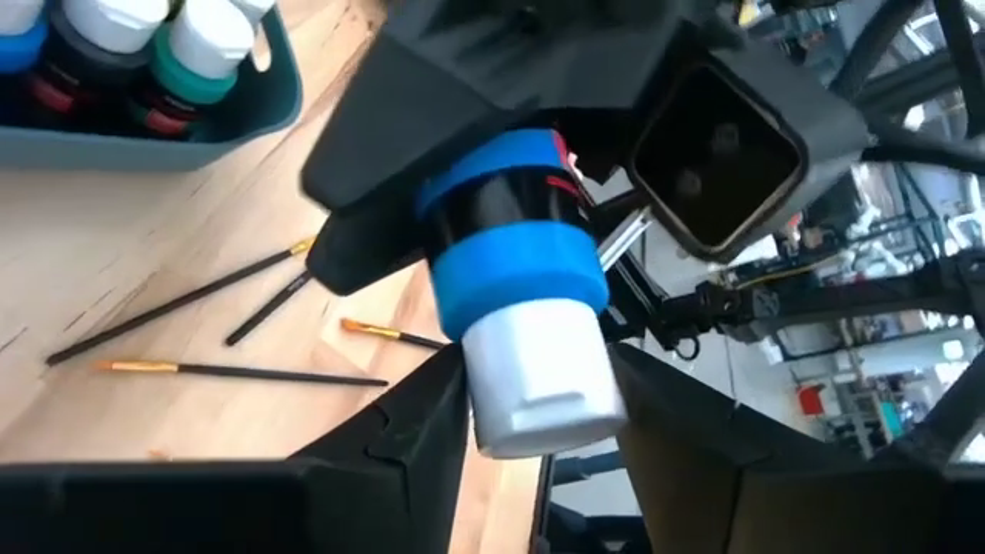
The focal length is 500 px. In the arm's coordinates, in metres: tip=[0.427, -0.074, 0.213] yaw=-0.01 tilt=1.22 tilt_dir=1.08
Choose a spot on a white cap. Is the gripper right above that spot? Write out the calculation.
White cap: at (542, 374)
Going straight down, the gripper lands at: (139, 503)
Gap right in the picture ~ -0.017 m, after correcting for the viewing angle (in raw pixels, the point is right of the landing spot)
Gap up in the picture ~ -0.010 m, after correcting for the viewing angle (in raw pixels, the point is above the landing spot)
Picture right, in the arm's axes = (cos(yaw), sin(yaw)) = (cos(-0.01), sin(-0.01)) = (1.000, -0.010)
Picture up, in the arm's axes = (-sin(yaw), cos(yaw)) = (0.010, 1.000)
Move = gap right * picture right + gap up * picture up = -0.017 * (1.000, -0.010) + (-0.010) * (0.010, 1.000) = (-0.017, -0.010) m
New position = tip + move = (0.427, -0.074) + (-0.017, -0.010) = (0.410, -0.084) m
Distance to move = sqrt((-0.017)**2 + (-0.010)**2) = 0.01972 m
Lined up (within 0.02 m)? 0.01972 < 0.02, so yes
